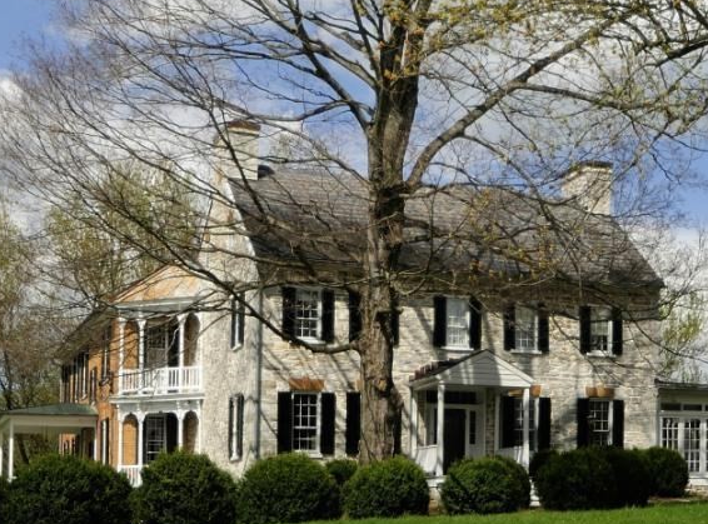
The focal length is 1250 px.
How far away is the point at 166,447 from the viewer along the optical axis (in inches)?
1304

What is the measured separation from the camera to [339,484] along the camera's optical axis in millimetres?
21563

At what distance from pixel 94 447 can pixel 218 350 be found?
406 inches

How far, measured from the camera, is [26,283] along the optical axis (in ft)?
77.4

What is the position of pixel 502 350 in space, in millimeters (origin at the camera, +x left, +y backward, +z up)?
(-3477, -29199, -2084)

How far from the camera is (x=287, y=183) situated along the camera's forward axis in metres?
28.8

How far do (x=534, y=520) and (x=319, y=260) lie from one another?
27.5ft

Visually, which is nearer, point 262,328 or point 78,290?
point 78,290

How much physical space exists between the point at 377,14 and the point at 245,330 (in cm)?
1092

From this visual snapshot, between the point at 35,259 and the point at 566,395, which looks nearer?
the point at 35,259

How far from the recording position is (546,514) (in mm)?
18323

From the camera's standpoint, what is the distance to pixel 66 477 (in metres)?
18.2

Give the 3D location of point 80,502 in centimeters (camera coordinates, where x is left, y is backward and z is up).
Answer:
(395, -1814, -347)

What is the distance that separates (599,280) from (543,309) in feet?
3.78

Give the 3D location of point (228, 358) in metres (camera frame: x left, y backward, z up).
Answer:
(2.96, -29.44, -2.27)

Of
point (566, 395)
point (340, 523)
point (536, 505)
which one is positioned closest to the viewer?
point (340, 523)

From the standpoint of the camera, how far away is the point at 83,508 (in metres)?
18.0

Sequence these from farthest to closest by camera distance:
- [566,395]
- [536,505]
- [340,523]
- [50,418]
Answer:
[50,418] > [566,395] > [536,505] > [340,523]

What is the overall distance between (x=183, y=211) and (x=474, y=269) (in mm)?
4541

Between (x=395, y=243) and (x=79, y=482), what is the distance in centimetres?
625

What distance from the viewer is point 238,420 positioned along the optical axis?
28023mm

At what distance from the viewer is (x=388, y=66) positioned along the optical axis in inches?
767

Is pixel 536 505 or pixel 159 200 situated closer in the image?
pixel 159 200
